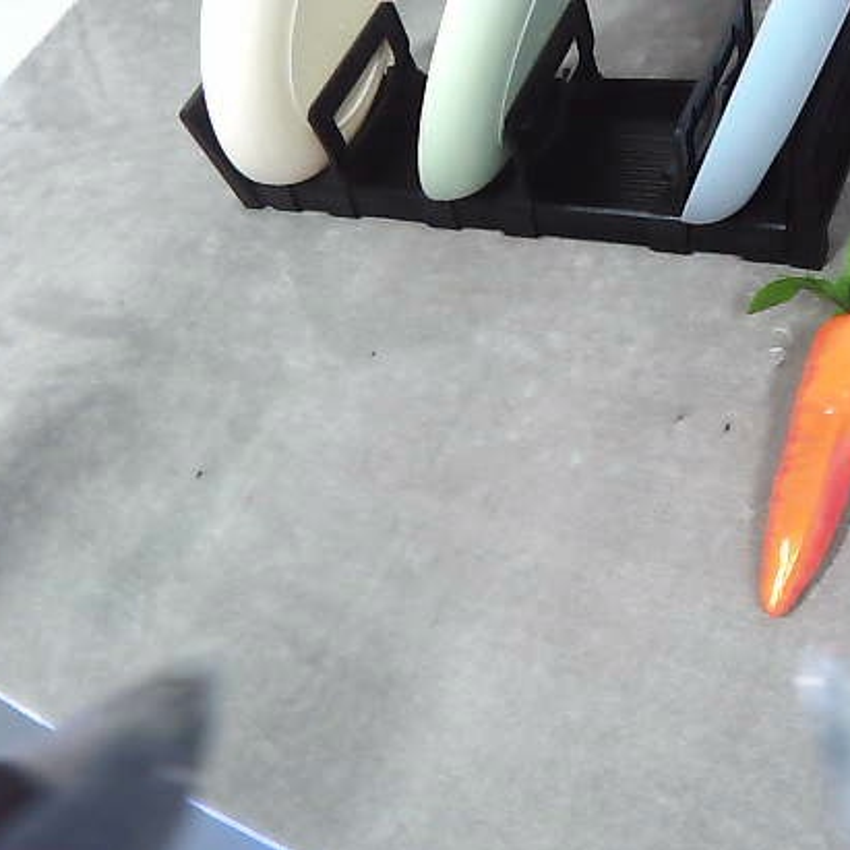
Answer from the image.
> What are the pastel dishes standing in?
A black rack
> How far off is the carrot at (832, 445) from whoever took this picture in inches?
15.4
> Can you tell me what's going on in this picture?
A cream, a green and a blue dish stand in a black rack on a grey surface, with an orange carrot lying nearby and blurry gripper parts at the lower edges.
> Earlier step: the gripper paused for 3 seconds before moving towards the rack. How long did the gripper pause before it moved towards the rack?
It paused for 3 seconds.
> What's the image-vertical offset of the green plate at (478, 87) from the gripper's line in the wrist camera in inches?
up: 3.6
> What is the forward (approach-axis) distance from the jaw tips to the green plate at (478, 87) in inches?
14.5
> Is the carrot at (832, 445) positioned to the left or right of the gripper in this frame?
right
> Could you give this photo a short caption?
A carrot and a rack of pastel dishes on a grey surface.
